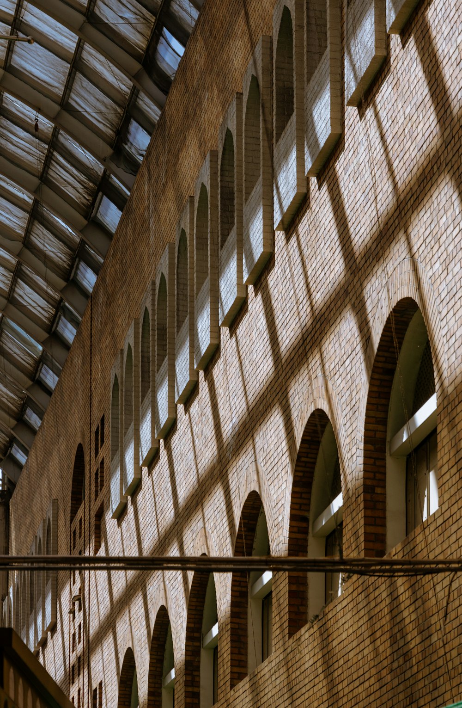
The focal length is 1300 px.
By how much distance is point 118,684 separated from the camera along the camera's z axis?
26062 millimetres

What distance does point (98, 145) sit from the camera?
1164 inches

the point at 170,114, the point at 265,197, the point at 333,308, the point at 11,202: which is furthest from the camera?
the point at 11,202

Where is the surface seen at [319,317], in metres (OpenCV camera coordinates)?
(1.00, -0.42, 14.62)

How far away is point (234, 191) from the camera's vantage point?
1952 cm

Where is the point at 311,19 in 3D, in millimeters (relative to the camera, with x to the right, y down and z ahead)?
(975, -4045, 15711)

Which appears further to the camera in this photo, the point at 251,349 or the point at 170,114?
the point at 170,114

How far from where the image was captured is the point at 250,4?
1833cm

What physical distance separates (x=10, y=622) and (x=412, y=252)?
3856 centimetres

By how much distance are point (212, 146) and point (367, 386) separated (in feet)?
27.7

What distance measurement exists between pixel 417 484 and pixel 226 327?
274 inches

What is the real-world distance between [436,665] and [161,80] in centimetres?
1759

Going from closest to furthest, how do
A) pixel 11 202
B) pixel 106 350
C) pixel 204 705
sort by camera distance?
pixel 204 705, pixel 106 350, pixel 11 202

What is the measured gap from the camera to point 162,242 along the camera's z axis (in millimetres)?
24172

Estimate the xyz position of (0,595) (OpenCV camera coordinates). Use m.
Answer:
(-9.57, 10.04, 53.97)

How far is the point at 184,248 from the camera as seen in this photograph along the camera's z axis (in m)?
22.2

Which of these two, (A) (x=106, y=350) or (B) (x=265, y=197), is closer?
(B) (x=265, y=197)

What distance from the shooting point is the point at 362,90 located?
1352 cm

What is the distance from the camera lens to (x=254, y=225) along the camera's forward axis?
17297 millimetres

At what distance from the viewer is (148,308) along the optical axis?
2464 cm

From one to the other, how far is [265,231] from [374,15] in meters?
4.28

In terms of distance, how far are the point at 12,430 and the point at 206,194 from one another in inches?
1104

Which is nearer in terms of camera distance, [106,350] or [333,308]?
[333,308]
